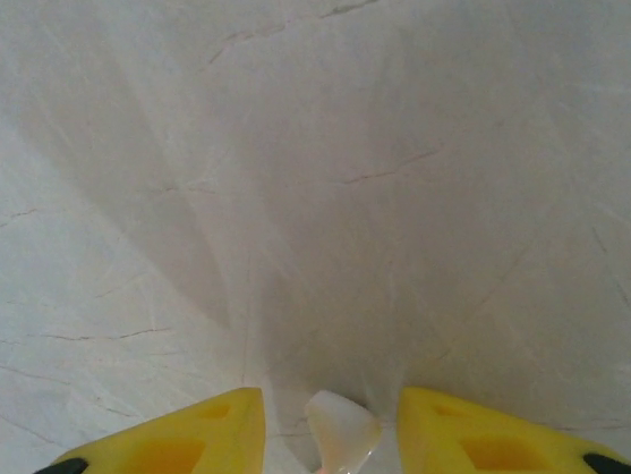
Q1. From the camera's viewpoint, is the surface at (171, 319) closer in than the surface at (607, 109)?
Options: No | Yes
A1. No

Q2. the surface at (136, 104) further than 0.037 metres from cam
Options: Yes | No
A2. Yes

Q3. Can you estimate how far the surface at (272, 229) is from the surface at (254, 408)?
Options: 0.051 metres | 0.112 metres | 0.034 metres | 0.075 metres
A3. 0.034 metres

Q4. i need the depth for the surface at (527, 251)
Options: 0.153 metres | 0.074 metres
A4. 0.074 metres

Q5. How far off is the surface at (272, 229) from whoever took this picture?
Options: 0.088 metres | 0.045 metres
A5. 0.088 metres

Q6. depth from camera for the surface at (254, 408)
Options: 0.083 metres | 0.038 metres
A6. 0.083 metres

